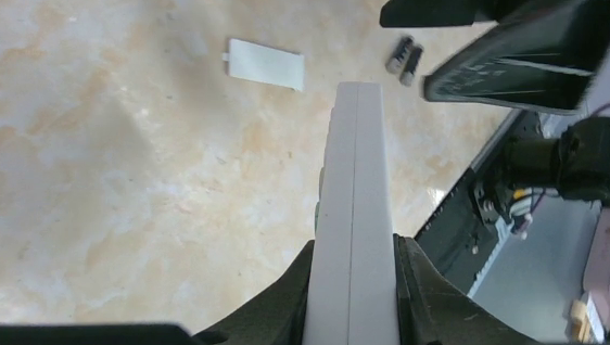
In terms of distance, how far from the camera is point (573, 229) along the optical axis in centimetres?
75.1

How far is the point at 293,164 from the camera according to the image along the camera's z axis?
0.344m

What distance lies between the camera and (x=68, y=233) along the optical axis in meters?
0.249

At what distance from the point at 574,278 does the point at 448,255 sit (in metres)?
0.445

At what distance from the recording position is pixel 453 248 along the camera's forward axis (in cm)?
48.7

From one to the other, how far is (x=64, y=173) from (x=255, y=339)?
0.206 metres

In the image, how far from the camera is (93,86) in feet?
0.834

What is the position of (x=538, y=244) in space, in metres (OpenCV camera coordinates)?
(0.344, 0.106, 0.651)

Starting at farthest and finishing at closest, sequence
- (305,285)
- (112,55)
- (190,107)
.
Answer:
(190,107), (112,55), (305,285)

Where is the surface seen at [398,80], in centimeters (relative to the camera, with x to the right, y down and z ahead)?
(8.6, -8.3, 42.1)

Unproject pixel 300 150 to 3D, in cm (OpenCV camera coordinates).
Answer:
(-0.3, -1.6, 34.7)

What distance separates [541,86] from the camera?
0.208 metres

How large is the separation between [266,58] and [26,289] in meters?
0.191

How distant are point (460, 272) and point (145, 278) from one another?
1.133 feet

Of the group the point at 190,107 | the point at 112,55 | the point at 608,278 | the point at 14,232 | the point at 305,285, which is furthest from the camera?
the point at 608,278

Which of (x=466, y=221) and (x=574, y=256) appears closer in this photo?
(x=466, y=221)

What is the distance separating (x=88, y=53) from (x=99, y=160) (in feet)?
0.176

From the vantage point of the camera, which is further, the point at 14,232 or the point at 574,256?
the point at 574,256

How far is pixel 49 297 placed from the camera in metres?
0.244

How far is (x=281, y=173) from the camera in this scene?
1.105 feet

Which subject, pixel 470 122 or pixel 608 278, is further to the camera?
pixel 608 278

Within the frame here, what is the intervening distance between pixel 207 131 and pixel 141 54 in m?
0.057

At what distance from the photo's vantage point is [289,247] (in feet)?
1.127
